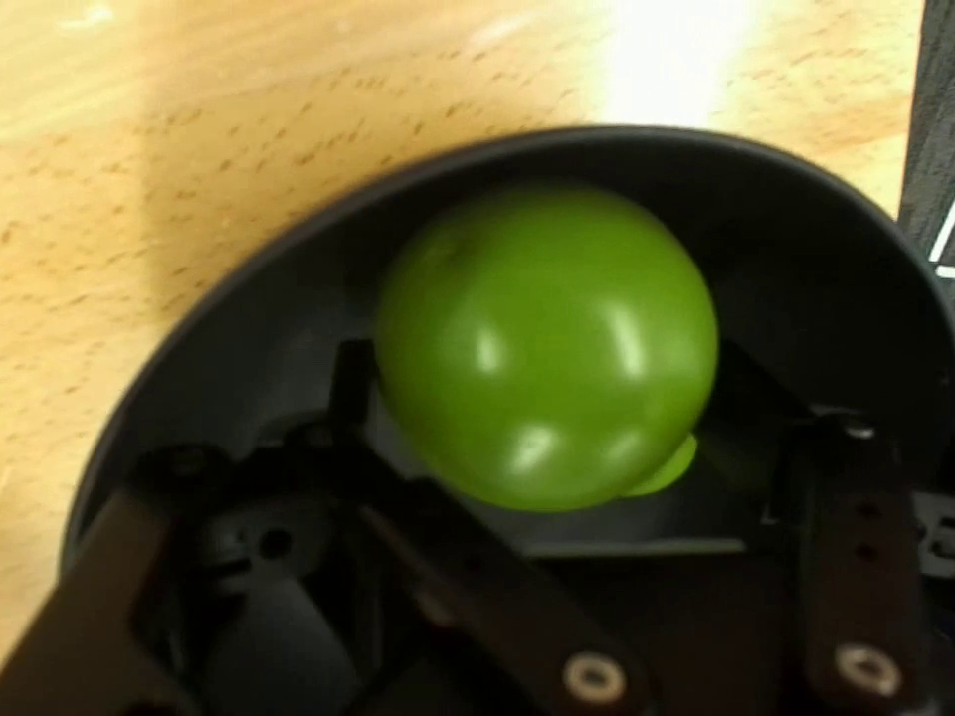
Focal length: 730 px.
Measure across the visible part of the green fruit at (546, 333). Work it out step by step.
Actual size ≈ 6.2 cm
Edge pixels: (546, 184), (546, 511)
Apparent size = 511 − 184 = 327 px
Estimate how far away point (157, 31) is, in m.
0.14
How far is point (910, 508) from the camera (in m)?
0.09
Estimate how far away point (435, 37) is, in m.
0.15
